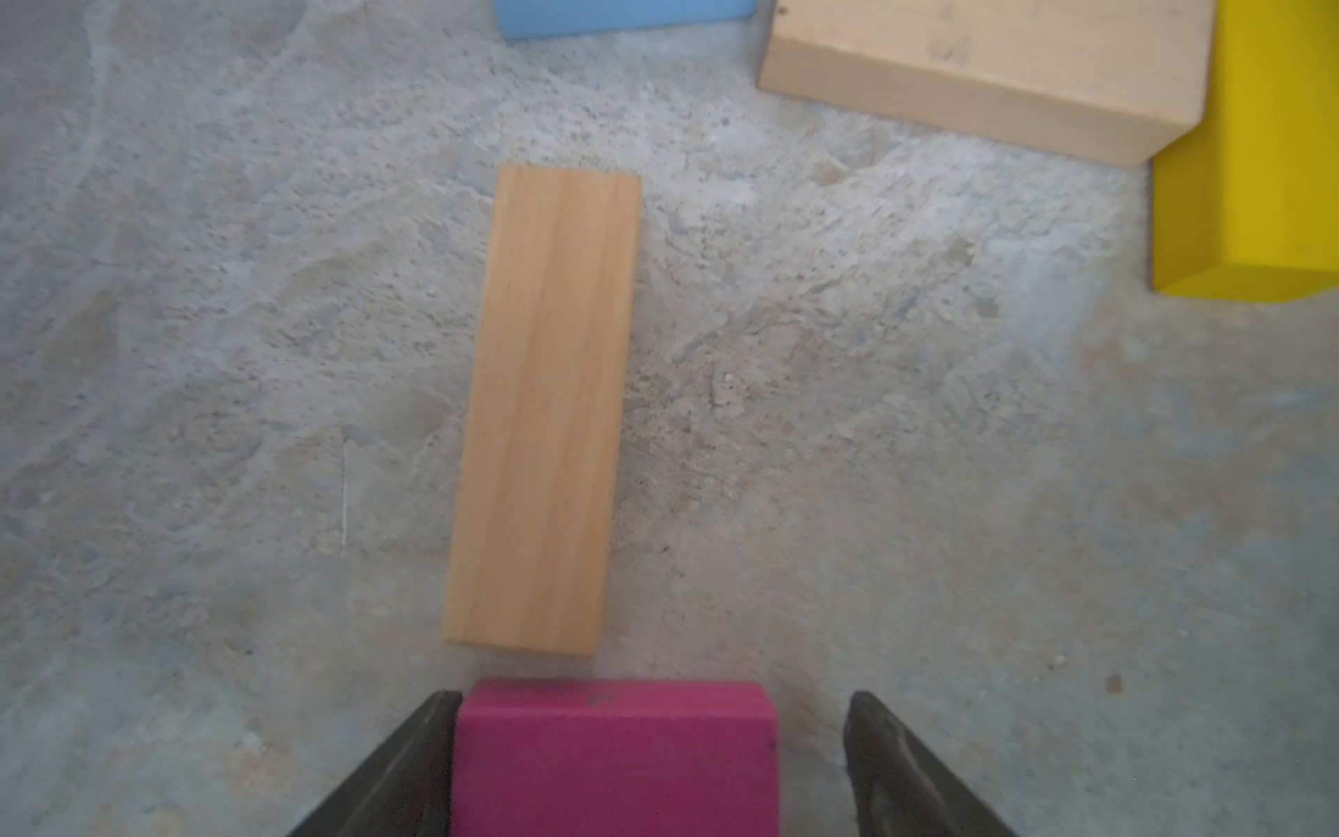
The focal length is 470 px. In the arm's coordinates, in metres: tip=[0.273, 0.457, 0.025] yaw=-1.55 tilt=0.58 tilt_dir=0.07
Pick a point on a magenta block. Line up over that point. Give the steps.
Magenta block: pixel (597, 757)
Spot straight below the gripper: (652, 711)
Error right in the image ≈ -0.010 m
Error up in the image ≈ -0.003 m
Image right, in the arm's axes = (cos(yaw), sin(yaw)) = (cos(-1.55), sin(-1.55)) = (0.021, -1.000)
Image up, in the arm's axes = (-sin(yaw), cos(yaw)) = (1.000, 0.021)
Move = error right * image right + error up * image up = -0.010 * (0.021, -1.000) + (-0.003) * (1.000, 0.021) = (-0.003, 0.010) m
Goal = tip + move = (0.273, 0.457) + (-0.003, 0.010) = (0.270, 0.467) m
Distance to move = sqrt((-0.003)^2 + 0.010^2) = 0.010 m
Lined up already (within 0.02 m)? 0.010 < 0.02, so yes
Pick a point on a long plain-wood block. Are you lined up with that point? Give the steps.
Long plain-wood block: pixel (527, 562)
Spot straight below the gripper: (652, 711)
Error right in the image ≈ -0.023 m
Error up in the image ≈ 0.028 m
Image right, in the arm's axes = (cos(yaw), sin(yaw)) = (cos(-1.55), sin(-1.55)) = (0.021, -1.000)
Image up, in the arm's axes = (-sin(yaw), cos(yaw)) = (1.000, 0.021)
Move = error right * image right + error up * image up = -0.023 * (0.021, -1.000) + 0.028 * (1.000, 0.021) = (0.028, 0.024) m
Goal = tip + move = (0.273, 0.457) + (0.028, 0.024) = (0.301, 0.481) m
Distance to move = sqrt(0.028^2 + 0.024^2) = 0.037 m
Lined up (within 0.02 m)? 0.037 >= 0.02, so no
